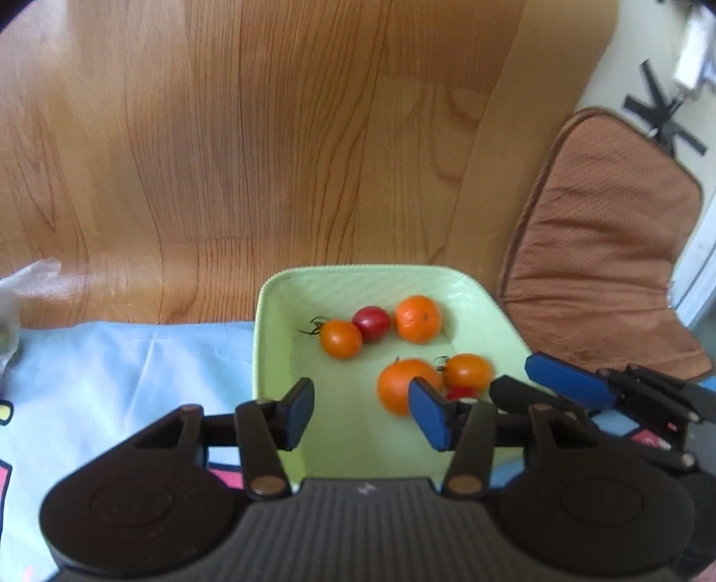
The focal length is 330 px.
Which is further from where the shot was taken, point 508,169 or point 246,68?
point 508,169

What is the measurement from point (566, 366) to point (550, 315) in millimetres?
172

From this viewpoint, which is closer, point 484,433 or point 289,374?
point 484,433

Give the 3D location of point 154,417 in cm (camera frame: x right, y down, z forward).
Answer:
(-14.2, 7.4, 18.1)

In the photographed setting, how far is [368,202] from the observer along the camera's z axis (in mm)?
264

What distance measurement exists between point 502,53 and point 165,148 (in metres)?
0.252

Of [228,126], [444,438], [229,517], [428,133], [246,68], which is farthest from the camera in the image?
[428,133]

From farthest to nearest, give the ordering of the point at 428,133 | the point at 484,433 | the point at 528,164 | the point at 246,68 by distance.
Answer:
1. the point at 528,164
2. the point at 428,133
3. the point at 246,68
4. the point at 484,433

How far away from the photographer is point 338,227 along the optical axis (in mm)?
277

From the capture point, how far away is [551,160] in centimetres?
24.3

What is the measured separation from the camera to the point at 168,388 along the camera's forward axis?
0.201 metres

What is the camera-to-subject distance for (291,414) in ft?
0.341

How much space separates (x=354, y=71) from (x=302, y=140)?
6.3 cm

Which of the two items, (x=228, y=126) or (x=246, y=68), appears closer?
(x=246, y=68)

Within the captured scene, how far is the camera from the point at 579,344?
277 millimetres

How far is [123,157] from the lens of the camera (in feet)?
0.611

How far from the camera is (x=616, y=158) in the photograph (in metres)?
0.233

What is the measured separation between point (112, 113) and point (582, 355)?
1.460 feet

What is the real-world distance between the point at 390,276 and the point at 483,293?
0.075 m

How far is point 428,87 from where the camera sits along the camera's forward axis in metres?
0.192

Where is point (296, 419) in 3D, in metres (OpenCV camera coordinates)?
(-0.024, 0.038, 0.107)

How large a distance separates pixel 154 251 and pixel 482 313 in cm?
28.6

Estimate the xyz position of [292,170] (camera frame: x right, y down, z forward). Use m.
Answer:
(-0.056, -0.103, 0.231)
